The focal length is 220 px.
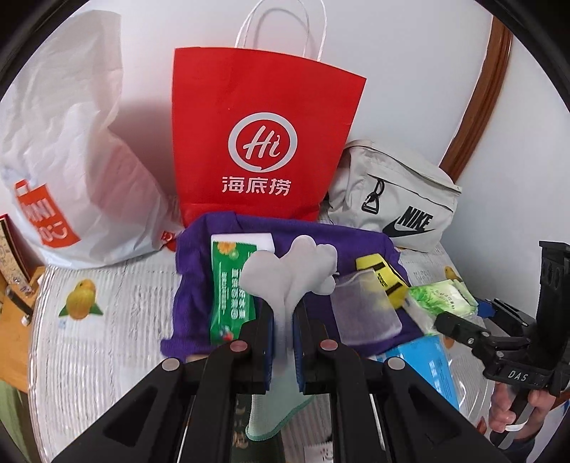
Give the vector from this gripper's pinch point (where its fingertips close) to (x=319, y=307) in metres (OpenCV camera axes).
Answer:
(0.053, 0.049, 0.164)

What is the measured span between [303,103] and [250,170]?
11.1 cm

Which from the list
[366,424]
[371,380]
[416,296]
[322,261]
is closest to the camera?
[366,424]

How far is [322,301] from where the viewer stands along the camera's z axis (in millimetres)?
301

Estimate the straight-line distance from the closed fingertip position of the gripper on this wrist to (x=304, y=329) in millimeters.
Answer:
42

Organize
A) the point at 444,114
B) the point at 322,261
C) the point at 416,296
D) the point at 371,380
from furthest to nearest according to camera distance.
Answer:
the point at 444,114, the point at 416,296, the point at 322,261, the point at 371,380

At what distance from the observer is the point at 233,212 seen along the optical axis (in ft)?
1.05

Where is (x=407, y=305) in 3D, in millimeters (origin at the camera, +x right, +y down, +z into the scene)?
(118, 55, 177)

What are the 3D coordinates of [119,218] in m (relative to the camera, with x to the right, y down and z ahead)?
(-0.188, -0.034, 0.202)

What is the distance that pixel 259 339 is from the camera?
0.280 feet

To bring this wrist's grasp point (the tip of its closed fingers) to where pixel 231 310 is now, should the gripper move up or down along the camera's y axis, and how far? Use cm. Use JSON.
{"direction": "down", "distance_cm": 3.8}

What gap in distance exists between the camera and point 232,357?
0.240ft

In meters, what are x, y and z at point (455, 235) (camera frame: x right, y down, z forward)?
(0.563, -0.039, 0.547)

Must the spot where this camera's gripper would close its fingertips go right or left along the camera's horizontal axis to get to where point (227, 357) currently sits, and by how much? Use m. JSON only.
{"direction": "left", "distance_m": 0.020}

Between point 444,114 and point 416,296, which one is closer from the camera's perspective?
point 416,296

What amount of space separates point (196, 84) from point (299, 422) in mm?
389

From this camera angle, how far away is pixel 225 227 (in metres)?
0.32

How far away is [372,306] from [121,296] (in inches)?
13.59

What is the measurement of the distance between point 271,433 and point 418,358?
213 mm

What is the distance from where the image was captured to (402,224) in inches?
14.71

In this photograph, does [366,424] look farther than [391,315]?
No

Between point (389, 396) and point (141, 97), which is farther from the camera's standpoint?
point (141, 97)

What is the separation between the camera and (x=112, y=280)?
0.791 ft

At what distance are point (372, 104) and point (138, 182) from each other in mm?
439

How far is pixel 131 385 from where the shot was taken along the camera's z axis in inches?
6.63

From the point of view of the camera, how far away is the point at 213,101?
19.3 centimetres

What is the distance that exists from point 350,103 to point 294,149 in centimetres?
9.7
